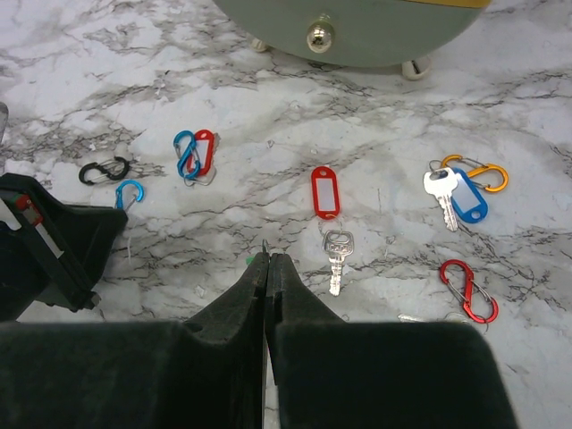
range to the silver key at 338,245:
288 mm.
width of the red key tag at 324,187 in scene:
21 mm.
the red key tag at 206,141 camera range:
333 mm.
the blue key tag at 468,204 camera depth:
277 mm.
